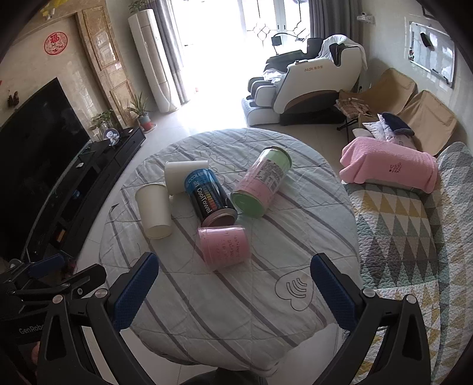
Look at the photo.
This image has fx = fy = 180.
Question: width of the pink cup at 224,246? Answer in m.
Answer: 0.065

Question: What's the distance from my viewpoint to the TV stand? Answer in m.
Answer: 1.425

